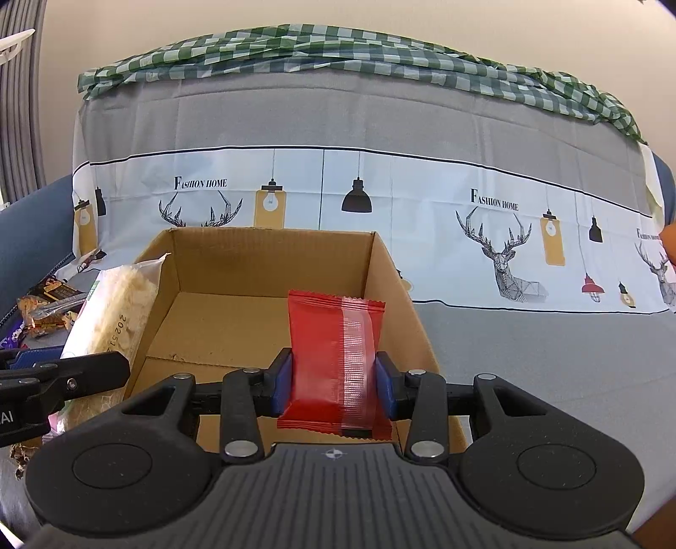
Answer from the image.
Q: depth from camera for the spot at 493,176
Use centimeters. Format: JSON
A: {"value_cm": 58.9}
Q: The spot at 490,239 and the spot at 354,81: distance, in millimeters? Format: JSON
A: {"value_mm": 425}
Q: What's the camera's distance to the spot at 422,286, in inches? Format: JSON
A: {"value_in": 21.4}
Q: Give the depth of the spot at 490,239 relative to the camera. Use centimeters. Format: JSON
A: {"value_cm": 58.5}
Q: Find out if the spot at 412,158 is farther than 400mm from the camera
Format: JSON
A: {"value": true}
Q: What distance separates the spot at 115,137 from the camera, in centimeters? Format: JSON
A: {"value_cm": 53.3}
